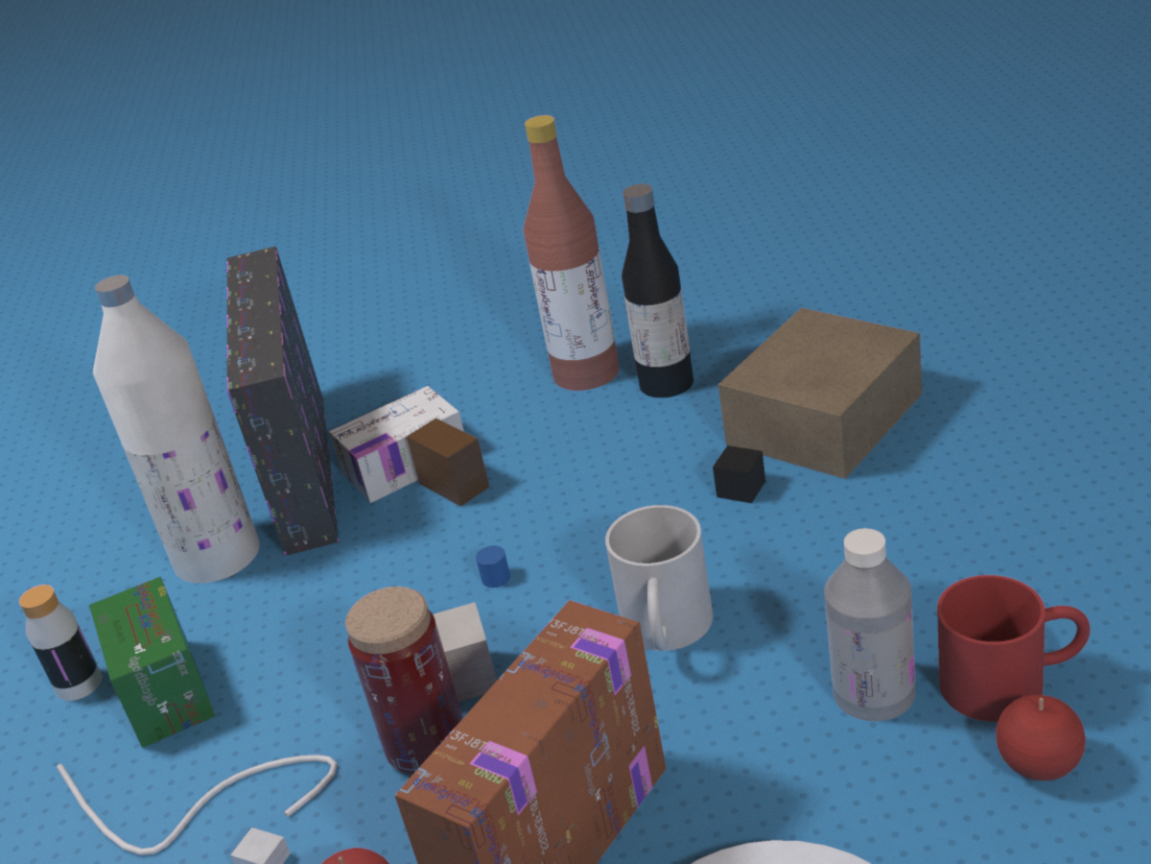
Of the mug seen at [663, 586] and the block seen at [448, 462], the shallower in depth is the mug.
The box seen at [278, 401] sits 4.4 feet from the camera.
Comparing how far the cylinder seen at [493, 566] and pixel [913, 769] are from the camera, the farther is the cylinder seen at [493, 566].
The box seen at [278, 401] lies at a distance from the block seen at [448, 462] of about 0.6 feet.
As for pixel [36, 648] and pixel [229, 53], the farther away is pixel [229, 53].
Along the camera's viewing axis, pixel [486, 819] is 3.0 feet out.
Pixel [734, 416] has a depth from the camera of 4.7 feet.
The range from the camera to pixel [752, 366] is 4.7 feet.
